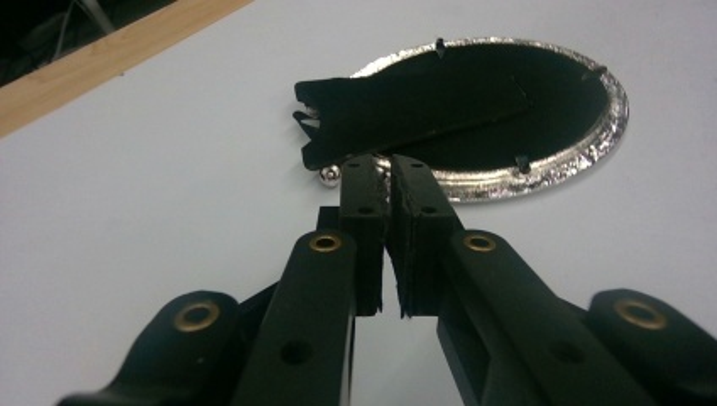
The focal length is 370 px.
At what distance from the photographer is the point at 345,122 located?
8.17 inches

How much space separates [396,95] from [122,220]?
6.55 inches

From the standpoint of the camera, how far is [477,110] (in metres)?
0.21

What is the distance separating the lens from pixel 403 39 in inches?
10.46

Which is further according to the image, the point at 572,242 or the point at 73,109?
the point at 73,109

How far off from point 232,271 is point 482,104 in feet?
0.53

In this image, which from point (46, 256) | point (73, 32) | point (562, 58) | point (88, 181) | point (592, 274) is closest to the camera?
point (592, 274)

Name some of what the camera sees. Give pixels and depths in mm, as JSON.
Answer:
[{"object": "small silver ball", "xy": [330, 175], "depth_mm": 194}]

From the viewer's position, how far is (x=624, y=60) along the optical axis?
24.1 cm

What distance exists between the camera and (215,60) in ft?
0.87

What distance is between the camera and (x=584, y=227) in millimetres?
174

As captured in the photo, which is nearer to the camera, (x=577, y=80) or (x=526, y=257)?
(x=526, y=257)

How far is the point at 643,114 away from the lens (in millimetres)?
212

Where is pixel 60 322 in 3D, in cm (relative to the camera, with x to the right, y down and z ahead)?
(-13.3, 5.3, 16.2)

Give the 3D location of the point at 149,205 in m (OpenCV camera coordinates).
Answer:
(-0.112, 0.001, 0.196)

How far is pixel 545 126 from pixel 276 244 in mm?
156

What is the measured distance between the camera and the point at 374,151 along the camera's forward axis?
195 mm

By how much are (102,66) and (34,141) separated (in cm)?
9.9
